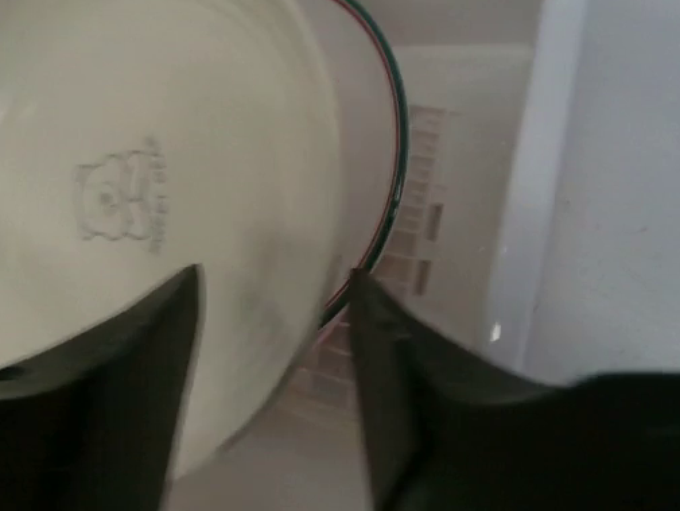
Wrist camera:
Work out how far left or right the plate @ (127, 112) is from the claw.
Left: 54 mm
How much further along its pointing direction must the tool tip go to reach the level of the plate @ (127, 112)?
66 mm
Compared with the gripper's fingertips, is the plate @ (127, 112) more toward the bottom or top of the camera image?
Top
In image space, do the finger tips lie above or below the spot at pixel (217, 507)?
Above
